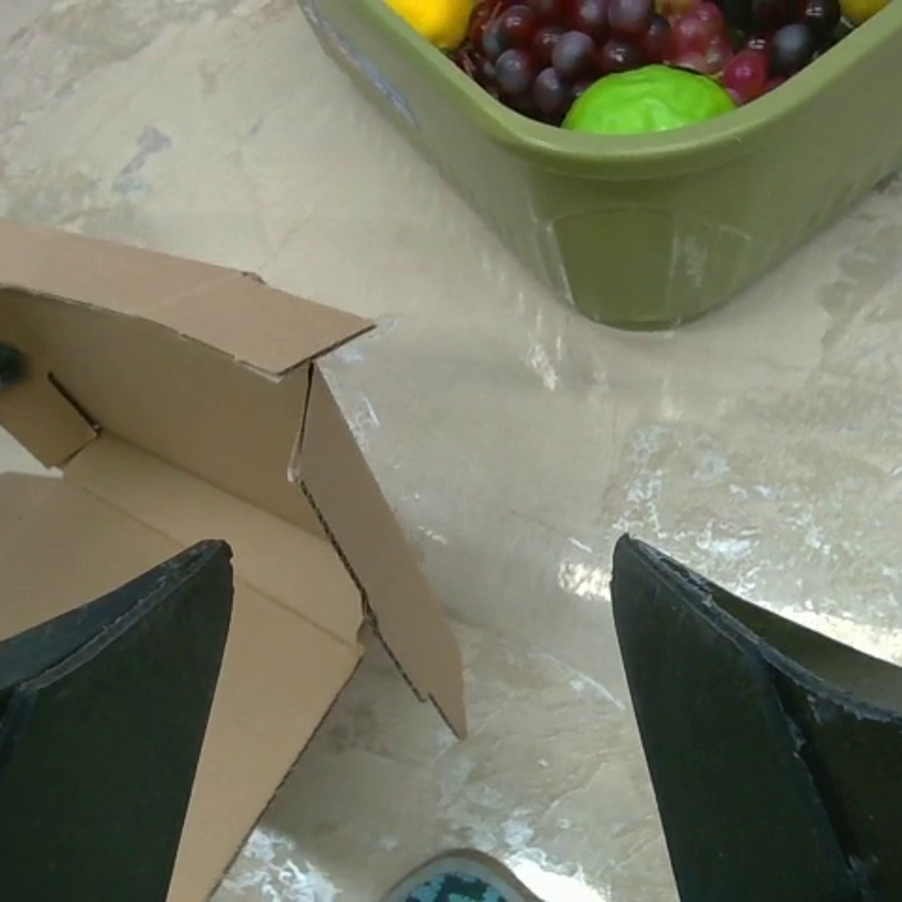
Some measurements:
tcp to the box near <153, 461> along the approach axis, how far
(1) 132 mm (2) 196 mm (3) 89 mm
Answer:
1
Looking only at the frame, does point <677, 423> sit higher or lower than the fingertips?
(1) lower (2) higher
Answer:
2
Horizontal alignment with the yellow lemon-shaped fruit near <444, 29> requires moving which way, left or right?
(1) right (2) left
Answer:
1
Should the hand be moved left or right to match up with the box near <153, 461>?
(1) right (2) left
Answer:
2
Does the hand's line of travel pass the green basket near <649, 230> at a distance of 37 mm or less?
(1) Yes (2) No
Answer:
2
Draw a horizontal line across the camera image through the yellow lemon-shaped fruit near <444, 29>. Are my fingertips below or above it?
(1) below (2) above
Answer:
1
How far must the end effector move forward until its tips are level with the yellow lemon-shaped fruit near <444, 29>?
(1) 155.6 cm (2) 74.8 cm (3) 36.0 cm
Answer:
3
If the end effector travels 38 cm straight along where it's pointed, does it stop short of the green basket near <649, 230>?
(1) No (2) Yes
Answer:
1
